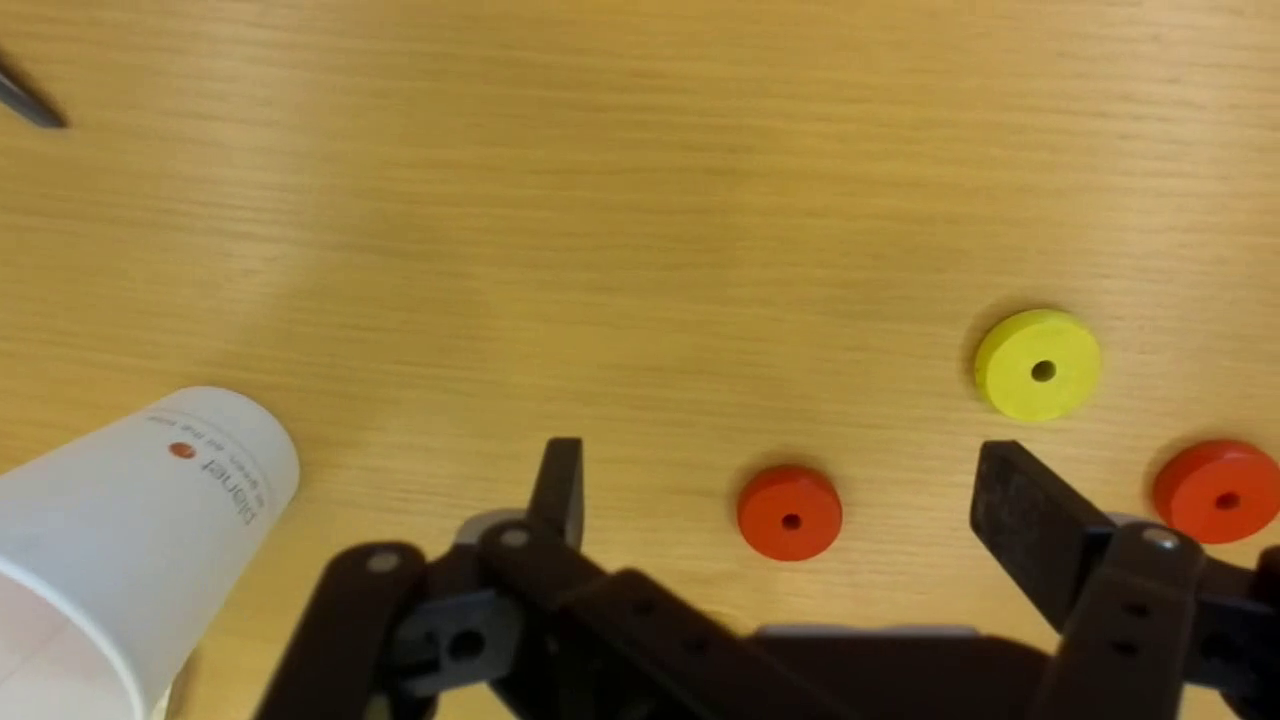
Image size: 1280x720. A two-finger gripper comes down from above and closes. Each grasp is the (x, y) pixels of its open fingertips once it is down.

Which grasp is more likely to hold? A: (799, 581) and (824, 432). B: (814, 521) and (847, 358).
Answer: A

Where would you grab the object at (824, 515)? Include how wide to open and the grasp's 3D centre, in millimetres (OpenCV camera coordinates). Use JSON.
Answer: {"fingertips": [[711, 517], [868, 499]], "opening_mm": 58, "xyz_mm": [53, 53, 271]}

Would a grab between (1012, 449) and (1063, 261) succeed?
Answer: Yes

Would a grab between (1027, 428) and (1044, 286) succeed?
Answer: Yes

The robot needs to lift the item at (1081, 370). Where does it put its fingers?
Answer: [[958, 417], [1115, 298]]

